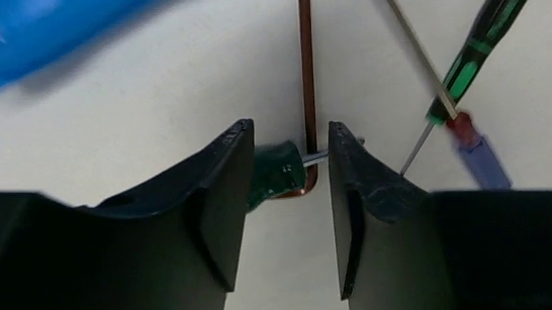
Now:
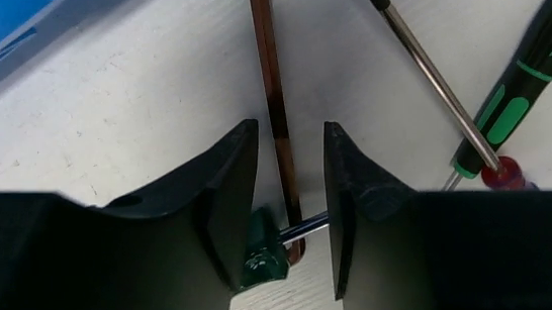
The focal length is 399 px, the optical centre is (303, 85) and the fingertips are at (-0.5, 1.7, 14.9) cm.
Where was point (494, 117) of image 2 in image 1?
[454, 77]
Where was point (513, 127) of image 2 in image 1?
[466, 85]
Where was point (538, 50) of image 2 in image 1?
[481, 30]
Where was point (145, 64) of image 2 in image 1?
[222, 25]
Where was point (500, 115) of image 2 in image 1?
[458, 76]
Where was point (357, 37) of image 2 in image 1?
[365, 16]
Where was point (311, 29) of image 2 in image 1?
[335, 9]
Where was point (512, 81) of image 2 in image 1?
[465, 51]
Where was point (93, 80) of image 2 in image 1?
[186, 32]
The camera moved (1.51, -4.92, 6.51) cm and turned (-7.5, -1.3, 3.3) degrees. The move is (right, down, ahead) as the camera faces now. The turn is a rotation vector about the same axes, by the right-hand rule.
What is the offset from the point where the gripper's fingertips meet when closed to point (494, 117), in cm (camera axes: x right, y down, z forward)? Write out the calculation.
Same point in image 1: (454, 77)
Lens distortion: small
Corrected for the turn = (454, 77) rotated by (7.5, 1.3, -3.3) degrees = (464, 15)
Shift in y = 15 - 117 = -102 px
Pixels from centre = 15 - 85 = -70 px
Depth = (focal length * move down - pixels from centre * move ahead) / shift = (399 * (-4.92) - (-70) * 6.51) / (-102) = (-1963.08 - (-455.7)) / (-102) = -1507.38 / (-102) = 14.8 cm
Right of the camera = (x - centre x) * depth / focal length = (494 - 303) * 14.8 / 399 = 7.1 cm
Down from the camera = (y - centre y) * depth / focal length = (117 - 85) * 14.8 / 399 = 1.2 cm
From the fingertips = (right, down, depth) - fingertips = (7.1, 1.2, 14.8) - (-0.5, 1.7, 14.9) = (7.6, -0.5, -0.1) cm
Between the fingers? no
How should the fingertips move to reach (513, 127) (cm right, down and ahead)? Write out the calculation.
Same point in image 1: (466, 85)
Lens distortion: small
Corrected for the turn = (466, 85) rotated by (7.5, 1.3, -3.3) degrees = (477, 22)
Shift in y = 22 - 127 = -105 px
Pixels from centre = 22 - 85 = -63 px
Depth = (focal length * move down - pixels from centre * move ahead) / shift = (399 * (-4.92) - (-63) * 6.51) / (-105) = (-1963.08 - (-410.13)) / (-105) = -1552.95 / (-105) = 14.8 cm
Right of the camera = (x - centre x) * depth / focal length = (513 - 303) * 14.8 / 399 = 7.8 cm
Down from the camera = (y - centre y) * depth / focal length = (127 - 85) * 14.8 / 399 = 1.6 cm
From the fingertips = (right, down, depth) - fingertips = (7.8, 1.6, 14.8) - (-0.5, 1.7, 14.9) = (8.3, -0.1, -0.1) cm
Between the fingers? no
